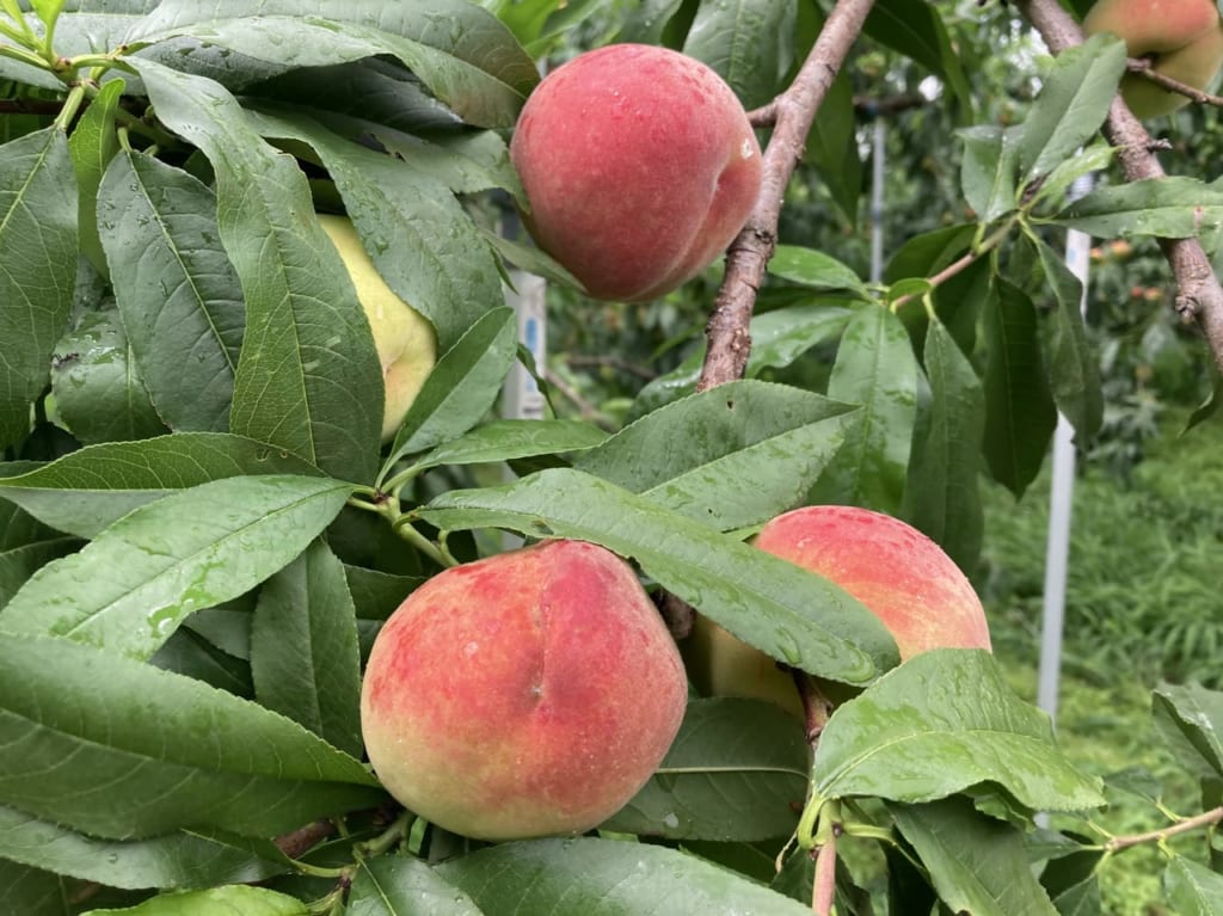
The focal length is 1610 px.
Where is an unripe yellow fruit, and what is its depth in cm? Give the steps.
Location: (387, 324)
Endpoints: (343, 216), (413, 400)
Span in pixels = sqrt((413 - 343)^2 + (400 - 216)^2) = 197 px
Actual span ≈ 5.5 cm
Distance from the camera = focal length * actual span / span in pixels = 1610 * 5.5 / 197 = 44.9 cm
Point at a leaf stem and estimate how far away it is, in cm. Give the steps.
Location: (965, 259)
Endpoints: (893, 311), (1019, 220)
Span in pixels = sqrt((1019 - 893)^2 + (311 - 220)^2) = 155 px
Actual span ≈ 6.2 cm
Distance from the camera = focal length * actual span / span in pixels = 1610 * 6.2 / 155 = 64.4 cm
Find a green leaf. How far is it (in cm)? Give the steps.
Location: (689, 567)
Endpoints: (443, 495), (895, 652)
Span in pixels = sqrt((895 - 443)^2 + (652 - 495)^2) = 478 px
Actual span ≈ 11.7 cm
Distance from the camera = focal length * actual span / span in pixels = 1610 * 11.7 / 478 = 39.4 cm
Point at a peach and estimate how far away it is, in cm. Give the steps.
Location: (522, 693)
Endpoints: (370, 758), (667, 631)
Span in pixels = sqrt((667 - 370)^2 + (758 - 631)^2) = 323 px
Actual span ≈ 7.7 cm
Distance from the camera = focal length * actual span / span in pixels = 1610 * 7.7 / 323 = 38.4 cm
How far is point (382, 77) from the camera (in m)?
0.488
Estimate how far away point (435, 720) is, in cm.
38.1
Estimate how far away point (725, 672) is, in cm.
44.7
